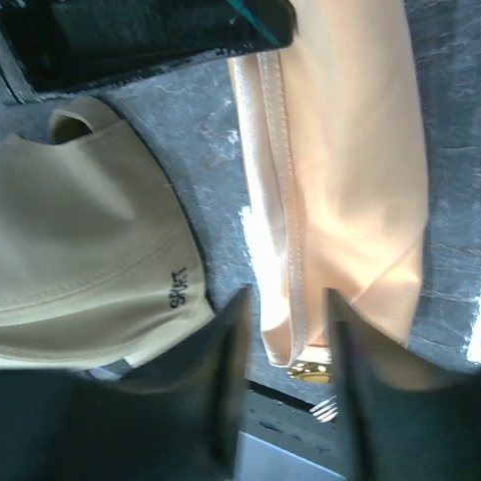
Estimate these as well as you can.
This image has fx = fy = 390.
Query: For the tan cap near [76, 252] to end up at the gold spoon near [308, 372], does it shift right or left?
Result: right
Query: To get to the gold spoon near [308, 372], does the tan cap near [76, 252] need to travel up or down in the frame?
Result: down
